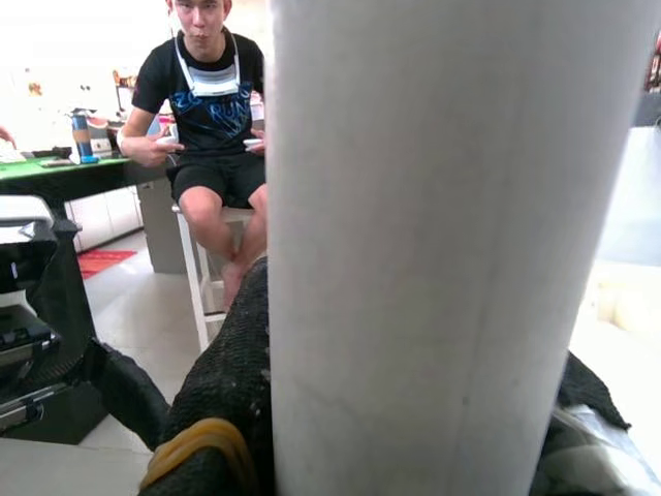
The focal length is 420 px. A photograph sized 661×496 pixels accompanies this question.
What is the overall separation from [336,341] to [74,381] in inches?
8.14

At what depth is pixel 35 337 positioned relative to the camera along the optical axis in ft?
0.638

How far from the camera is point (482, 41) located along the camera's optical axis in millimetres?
40

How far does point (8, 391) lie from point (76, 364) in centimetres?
2.8

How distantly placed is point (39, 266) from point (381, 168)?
21.2 cm

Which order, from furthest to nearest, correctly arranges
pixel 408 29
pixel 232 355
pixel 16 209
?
pixel 16 209 > pixel 232 355 > pixel 408 29

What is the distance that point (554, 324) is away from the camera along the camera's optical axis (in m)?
0.052

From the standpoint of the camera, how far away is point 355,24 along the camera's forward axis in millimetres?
42

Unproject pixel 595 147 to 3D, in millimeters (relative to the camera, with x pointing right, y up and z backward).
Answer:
(28, 10, -44)

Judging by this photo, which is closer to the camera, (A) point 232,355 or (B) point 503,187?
(B) point 503,187

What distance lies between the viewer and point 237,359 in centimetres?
6.4

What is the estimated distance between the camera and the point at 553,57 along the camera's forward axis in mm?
40

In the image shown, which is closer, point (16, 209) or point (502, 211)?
point (502, 211)

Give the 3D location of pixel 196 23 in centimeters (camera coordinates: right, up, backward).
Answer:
(-32.0, 52.5, -100.0)

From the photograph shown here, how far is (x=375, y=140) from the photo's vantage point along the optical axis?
1.75 inches

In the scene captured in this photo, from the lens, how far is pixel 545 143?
4.3 cm

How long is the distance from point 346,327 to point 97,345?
202mm

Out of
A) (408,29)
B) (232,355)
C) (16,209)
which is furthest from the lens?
(16,209)

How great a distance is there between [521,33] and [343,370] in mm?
43

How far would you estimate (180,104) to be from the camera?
3.728 ft

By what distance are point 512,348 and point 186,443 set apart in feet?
0.158

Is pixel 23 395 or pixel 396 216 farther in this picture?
pixel 23 395

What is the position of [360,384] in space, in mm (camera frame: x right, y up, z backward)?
(4, -19, -55)
